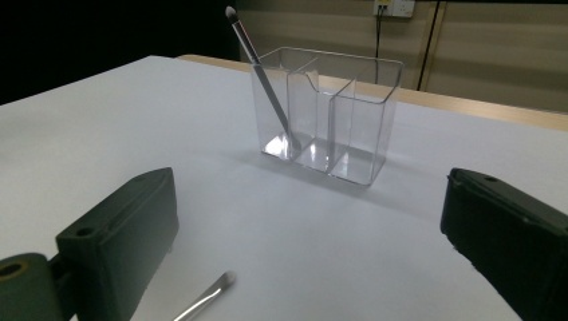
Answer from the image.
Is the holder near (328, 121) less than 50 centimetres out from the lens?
Yes.
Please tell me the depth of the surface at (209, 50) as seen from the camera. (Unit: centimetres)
Somewhere near 133.0 centimetres.
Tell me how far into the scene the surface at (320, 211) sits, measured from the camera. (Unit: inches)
Approximately 9.7 inches.
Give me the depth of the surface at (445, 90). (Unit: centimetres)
140.4 centimetres, roughly.
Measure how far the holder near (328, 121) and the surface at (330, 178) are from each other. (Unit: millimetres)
Around 62 millimetres.
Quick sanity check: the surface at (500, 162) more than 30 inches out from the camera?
No.
